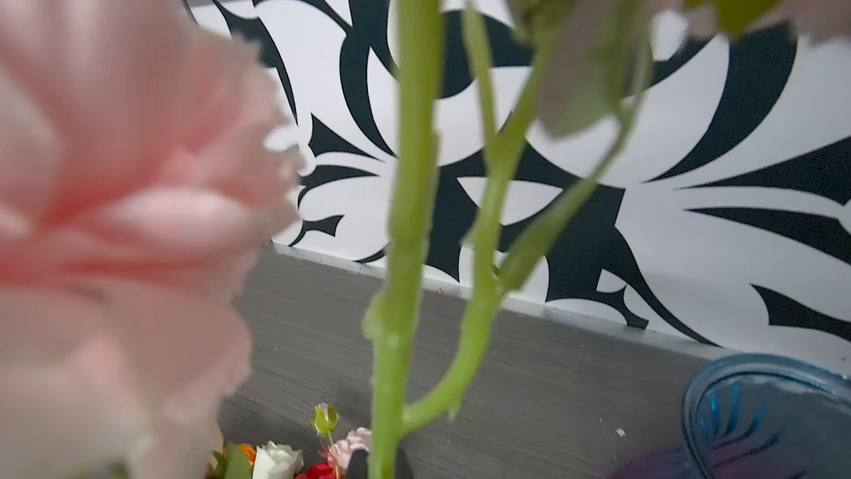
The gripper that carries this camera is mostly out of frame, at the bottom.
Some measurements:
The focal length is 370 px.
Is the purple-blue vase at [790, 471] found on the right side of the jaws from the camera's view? yes
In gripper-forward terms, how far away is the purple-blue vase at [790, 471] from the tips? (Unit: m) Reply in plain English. The forward offset of the purple-blue vase at [790, 471] from the gripper's fingertips along the gripper's pointing direction is 0.060 m.
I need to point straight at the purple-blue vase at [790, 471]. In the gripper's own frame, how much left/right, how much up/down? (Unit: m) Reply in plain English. To line the gripper up with the purple-blue vase at [790, 471] in its own frame, it should move 0.213 m right and 0.091 m down.
